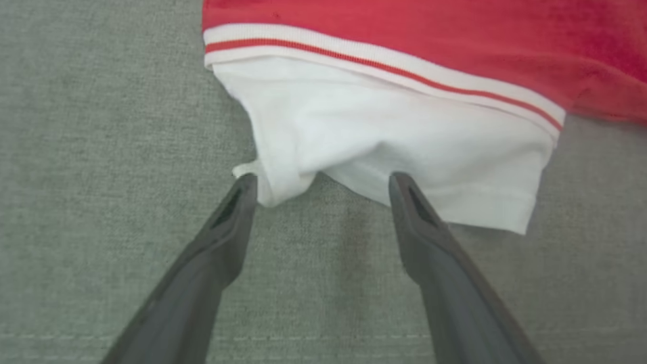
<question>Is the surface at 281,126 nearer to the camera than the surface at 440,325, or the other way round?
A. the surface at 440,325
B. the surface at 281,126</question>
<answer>A.</answer>
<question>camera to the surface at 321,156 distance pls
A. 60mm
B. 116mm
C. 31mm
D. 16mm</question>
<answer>B.</answer>
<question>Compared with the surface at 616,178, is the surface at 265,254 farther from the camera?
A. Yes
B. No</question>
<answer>B.</answer>
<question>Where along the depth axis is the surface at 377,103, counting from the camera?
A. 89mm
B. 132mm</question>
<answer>B.</answer>
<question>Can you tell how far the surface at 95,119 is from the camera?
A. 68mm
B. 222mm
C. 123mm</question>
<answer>C.</answer>
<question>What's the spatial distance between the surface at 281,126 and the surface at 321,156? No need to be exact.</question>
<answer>20mm</answer>
